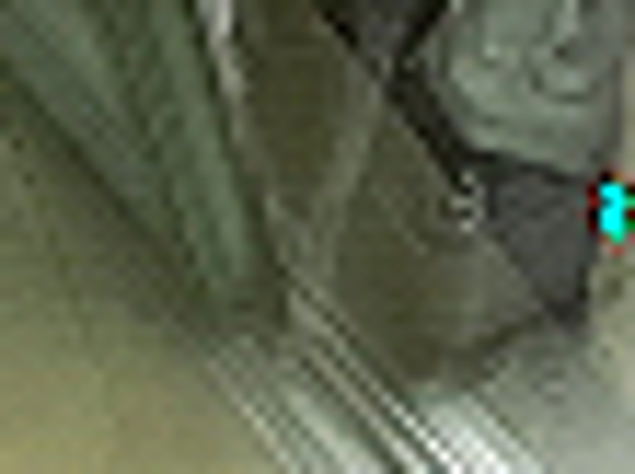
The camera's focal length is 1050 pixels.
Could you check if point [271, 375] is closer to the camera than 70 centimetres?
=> Nope
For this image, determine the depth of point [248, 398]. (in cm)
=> I'd say 131 centimetres.
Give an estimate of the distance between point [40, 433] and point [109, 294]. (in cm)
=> They're about 20 centimetres apart.
